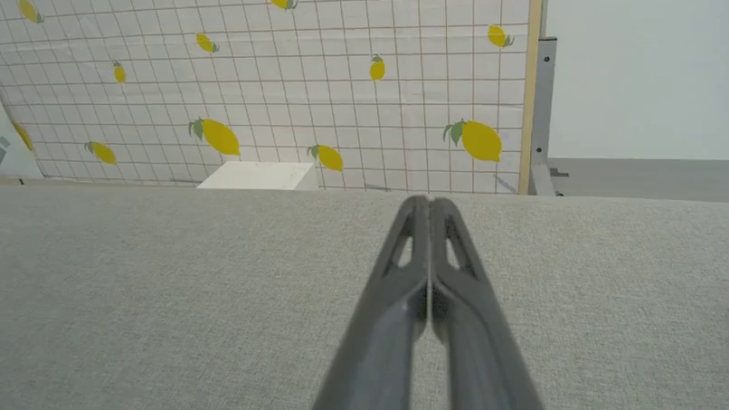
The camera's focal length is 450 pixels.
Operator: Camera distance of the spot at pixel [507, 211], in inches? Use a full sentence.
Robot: Along the camera's viewing axis, the spot at pixel [507, 211] is 15.7 in out.
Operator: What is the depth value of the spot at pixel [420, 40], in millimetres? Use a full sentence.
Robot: The spot at pixel [420, 40] appears at a camera distance of 820 mm.
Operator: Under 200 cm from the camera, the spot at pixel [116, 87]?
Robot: Yes
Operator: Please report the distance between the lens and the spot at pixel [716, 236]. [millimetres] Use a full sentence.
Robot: In this image, the depth of the spot at pixel [716, 236] is roughly 332 mm.
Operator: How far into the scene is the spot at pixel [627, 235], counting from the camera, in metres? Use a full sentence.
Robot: The camera sees the spot at pixel [627, 235] at a depth of 0.346 m.
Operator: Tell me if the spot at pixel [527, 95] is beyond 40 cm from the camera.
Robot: Yes
